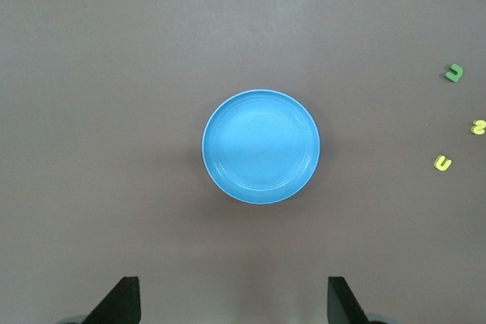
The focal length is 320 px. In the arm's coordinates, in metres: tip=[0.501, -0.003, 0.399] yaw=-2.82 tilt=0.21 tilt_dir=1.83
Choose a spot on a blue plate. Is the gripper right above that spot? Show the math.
Blue plate: pixel (260, 138)
Where the gripper would land: (251, 130)
Gap right in the image ≈ 0.015 m
Gap up in the image ≈ -0.014 m
Image right, in the arm's axes = (cos(yaw), sin(yaw)) = (cos(-2.82), sin(-2.82)) = (-0.949, -0.316)
Image up, in the arm's axes = (-sin(yaw), cos(yaw)) = (0.316, -0.949)
Move = gap right × image right + gap up × image up = 0.015 × (-0.949, -0.316) + (-0.014) × (0.316, -0.949) = (-0.019, 0.009) m
New position = tip + move = (0.501, -0.003) + (-0.019, 0.009) = (0.482, 0.006) m
Length of the move = √((-0.019)² + 0.009²) = 0.021 m
Lined up (within 0.02 m)? 0.021 ≥ 0.02, so no
